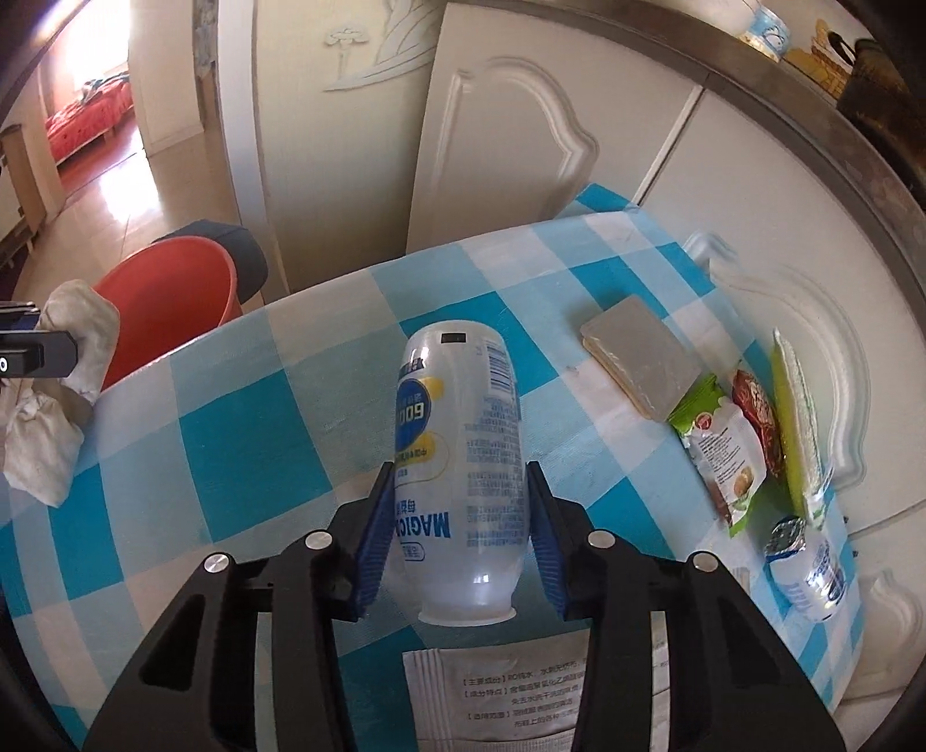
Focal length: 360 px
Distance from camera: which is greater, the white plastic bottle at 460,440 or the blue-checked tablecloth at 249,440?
the blue-checked tablecloth

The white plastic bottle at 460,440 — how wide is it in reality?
1.5 inches

